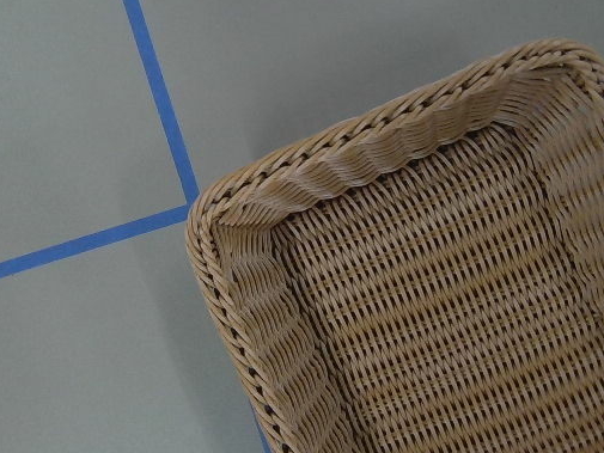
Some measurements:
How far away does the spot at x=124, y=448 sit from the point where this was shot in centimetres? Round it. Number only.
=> 38
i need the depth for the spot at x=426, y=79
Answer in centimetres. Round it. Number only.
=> 35
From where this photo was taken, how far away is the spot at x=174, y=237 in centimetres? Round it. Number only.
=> 37
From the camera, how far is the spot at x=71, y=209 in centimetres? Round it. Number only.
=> 38
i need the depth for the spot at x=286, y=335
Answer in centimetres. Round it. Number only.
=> 34
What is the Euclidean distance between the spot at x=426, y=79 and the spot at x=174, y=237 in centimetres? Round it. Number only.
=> 20
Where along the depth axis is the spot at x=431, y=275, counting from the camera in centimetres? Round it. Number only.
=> 35
